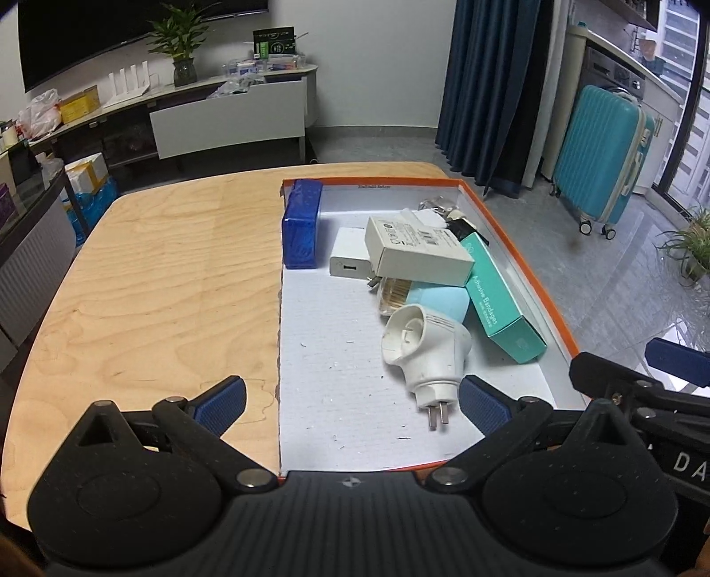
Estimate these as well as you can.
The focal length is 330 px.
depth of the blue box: 285 millimeters.
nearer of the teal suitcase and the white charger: The white charger.
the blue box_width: 31 millimeters.
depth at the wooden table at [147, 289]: 289 millimeters.
